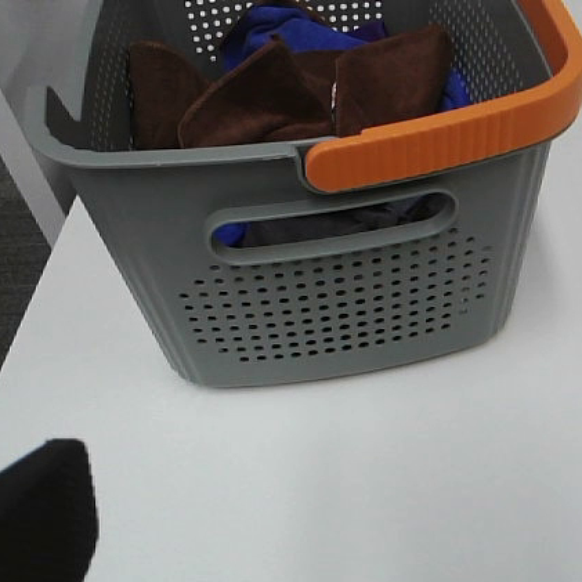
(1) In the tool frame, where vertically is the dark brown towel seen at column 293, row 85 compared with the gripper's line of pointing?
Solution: Relative to where the jaws point in the wrist view, the dark brown towel seen at column 293, row 85 is 0.044 meters up.
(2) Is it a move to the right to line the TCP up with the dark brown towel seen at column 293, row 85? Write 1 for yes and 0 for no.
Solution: 0
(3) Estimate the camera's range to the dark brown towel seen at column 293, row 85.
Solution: The z-distance from the camera to the dark brown towel seen at column 293, row 85 is 0.478 meters.
